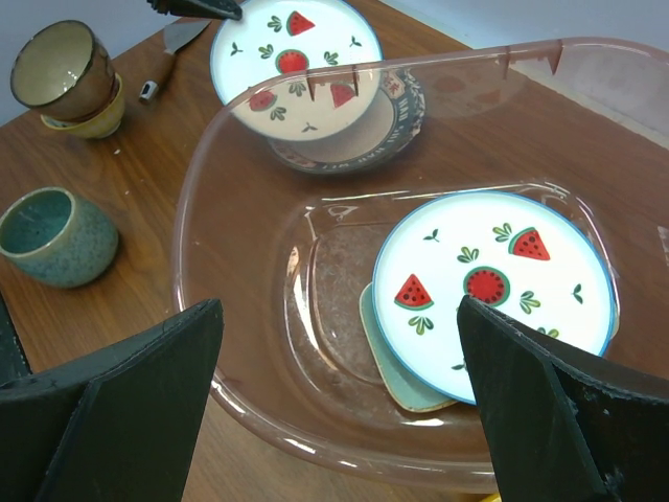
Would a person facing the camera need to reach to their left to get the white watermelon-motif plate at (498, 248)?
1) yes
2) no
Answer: 1) yes
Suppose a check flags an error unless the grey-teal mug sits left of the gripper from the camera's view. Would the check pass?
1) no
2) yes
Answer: 2) yes
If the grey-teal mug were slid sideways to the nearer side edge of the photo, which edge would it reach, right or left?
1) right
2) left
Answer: 2) left
